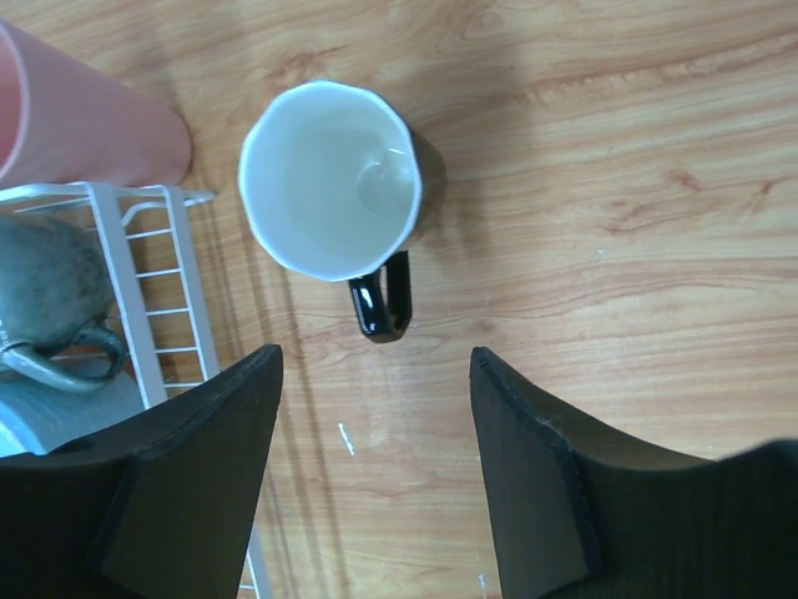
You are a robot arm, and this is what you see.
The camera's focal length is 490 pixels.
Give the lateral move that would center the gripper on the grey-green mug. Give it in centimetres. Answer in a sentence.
It's 19.2 centimeters to the left.
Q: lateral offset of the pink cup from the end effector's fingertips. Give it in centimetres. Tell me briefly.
Close to 15.7 centimeters to the left.
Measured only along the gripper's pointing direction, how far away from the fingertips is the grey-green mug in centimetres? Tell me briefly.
10.2 centimeters ahead.
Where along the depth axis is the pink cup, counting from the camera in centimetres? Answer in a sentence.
Its depth is about 24.3 centimeters.
